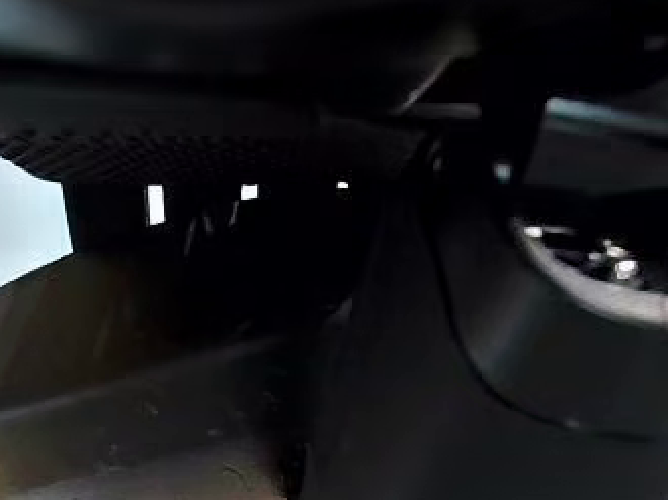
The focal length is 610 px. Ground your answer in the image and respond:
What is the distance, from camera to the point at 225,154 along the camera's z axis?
6.8 centimetres

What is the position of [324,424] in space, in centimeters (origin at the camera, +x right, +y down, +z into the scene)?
(-0.1, 2.3, 7.9)

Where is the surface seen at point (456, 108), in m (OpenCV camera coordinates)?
(0.012, -0.014, 0.065)

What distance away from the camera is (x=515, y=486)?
6.5 centimetres

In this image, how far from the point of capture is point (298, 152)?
67 millimetres

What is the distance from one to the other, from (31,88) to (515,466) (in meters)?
0.060

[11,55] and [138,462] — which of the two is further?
[138,462]

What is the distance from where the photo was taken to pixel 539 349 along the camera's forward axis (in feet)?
0.192

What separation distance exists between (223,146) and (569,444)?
0.046 m

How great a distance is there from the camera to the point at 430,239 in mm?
63

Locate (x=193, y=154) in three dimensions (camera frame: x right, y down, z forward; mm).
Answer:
(-16, -10, 69)

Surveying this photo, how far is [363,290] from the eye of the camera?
72 millimetres

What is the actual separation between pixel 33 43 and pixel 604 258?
55 millimetres

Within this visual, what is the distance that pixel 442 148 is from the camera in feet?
0.210

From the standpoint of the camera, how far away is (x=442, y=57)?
58 mm

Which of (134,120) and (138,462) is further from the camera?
(138,462)

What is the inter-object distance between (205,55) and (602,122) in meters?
0.035

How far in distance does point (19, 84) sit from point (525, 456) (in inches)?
2.38

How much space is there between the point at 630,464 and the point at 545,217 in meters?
0.025

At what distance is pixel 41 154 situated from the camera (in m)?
0.070
